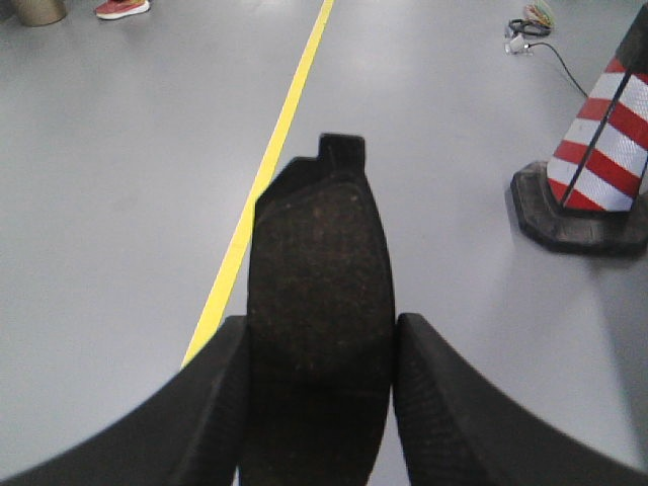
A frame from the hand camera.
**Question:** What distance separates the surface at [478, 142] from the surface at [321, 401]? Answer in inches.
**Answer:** 74.8in

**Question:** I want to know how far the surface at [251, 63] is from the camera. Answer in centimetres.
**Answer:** 237.5cm

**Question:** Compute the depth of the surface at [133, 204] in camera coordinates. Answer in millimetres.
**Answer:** 1672mm

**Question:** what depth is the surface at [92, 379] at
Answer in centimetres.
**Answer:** 121.8cm

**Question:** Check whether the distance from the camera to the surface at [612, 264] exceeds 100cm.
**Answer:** Yes

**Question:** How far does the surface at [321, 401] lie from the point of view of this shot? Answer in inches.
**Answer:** 5.2in

